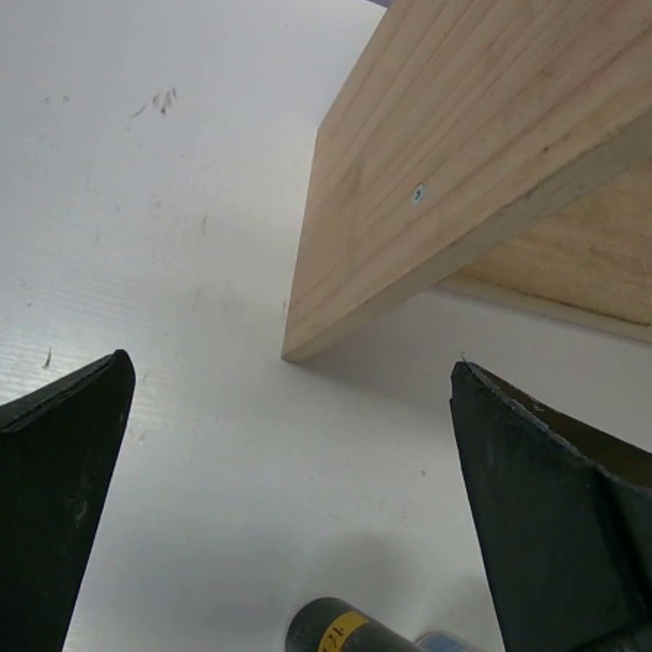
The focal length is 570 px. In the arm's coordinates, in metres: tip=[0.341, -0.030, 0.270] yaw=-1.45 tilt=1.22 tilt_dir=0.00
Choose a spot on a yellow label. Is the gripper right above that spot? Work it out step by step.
Yellow label: at (344, 632)
Where the gripper would land: (182, 444)
Gap right in the image ≈ 0.088 m
Gap up in the image ≈ -0.103 m
Image right, in the arm's axes = (cos(yaw), sin(yaw)) = (cos(-1.45), sin(-1.45)) = (0.121, -0.993)
Image up, in the arm's axes = (-sin(yaw), cos(yaw)) = (0.993, 0.121)
Move = gap right × image right + gap up × image up = 0.088 × (0.121, -0.993) + (-0.103) × (0.993, 0.121) = (-0.092, -0.100) m
Target = tip + move = (0.341, -0.030) + (-0.092, -0.100) = (0.249, -0.130) m
Length of the move = √((-0.092)² + (-0.100)²) = 0.136 m
Lined up (within 0.02 m)? 0.136 ≥ 0.02, so no
